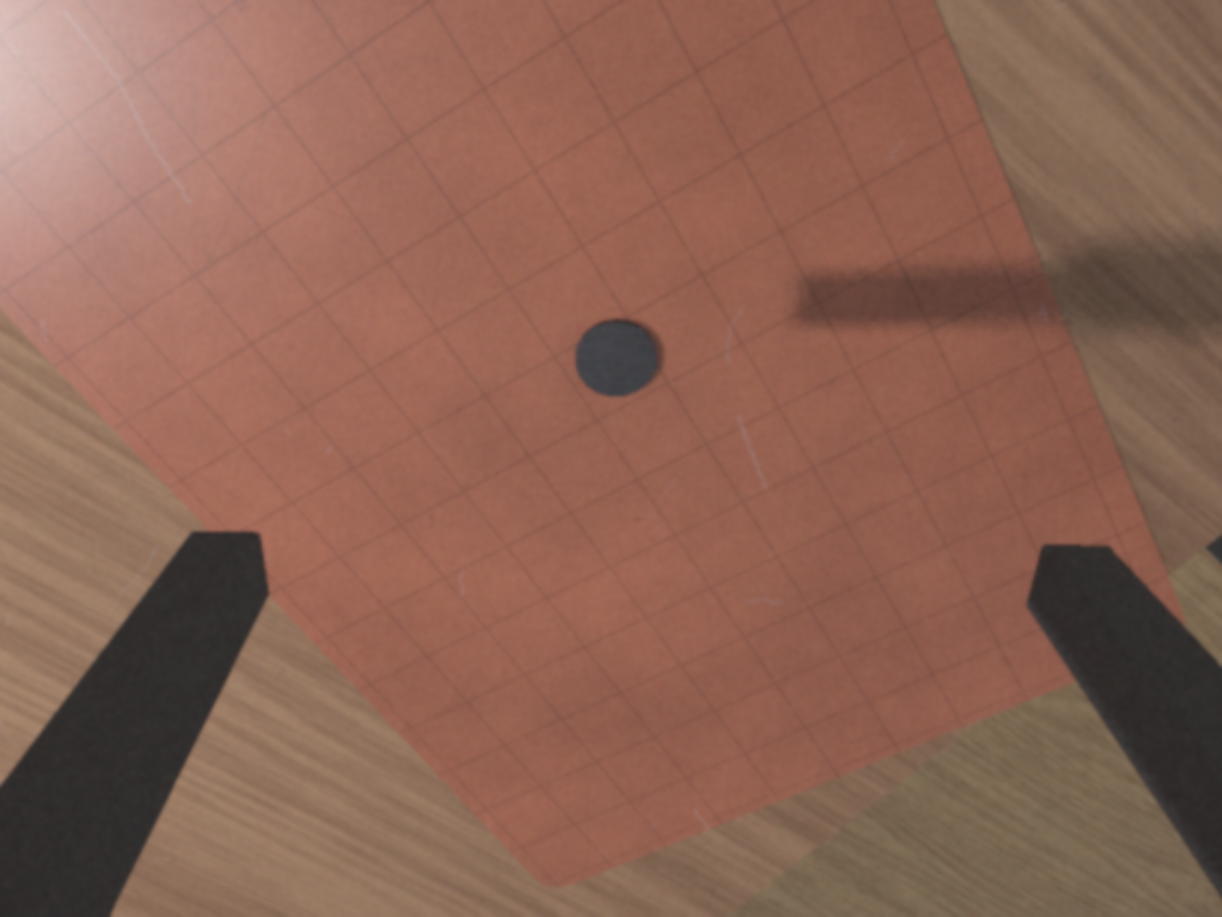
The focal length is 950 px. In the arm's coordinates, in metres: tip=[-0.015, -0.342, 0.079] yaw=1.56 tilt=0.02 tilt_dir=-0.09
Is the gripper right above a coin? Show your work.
Coin: pixel (616, 358)
Spot straight below the gripper: (626, 308)
Offset right in the image ≈ -0.003 m
Offset up in the image ≈ -0.011 m
Image right, in the arm's axes = (cos(yaw), sin(yaw)) = (cos(1.56), sin(1.56)) = (0.011, 1.000)
Image up, in the arm's axes = (-sin(yaw), cos(yaw)) = (-1.000, 0.011)
Move = offset right × image right + offset up × image up = -0.003 × (0.011, 1.000) + (-0.011) × (-1.000, 0.011) = (0.011, -0.003) m
Target = tip + move = (-0.015, -0.342) + (0.011, -0.003) = (-0.004, -0.345) m
Distance to move = √(0.011² + (-0.003)²) = 0.011 m
Lined up (within 0.02 m)? 0.011 < 0.02, so yes
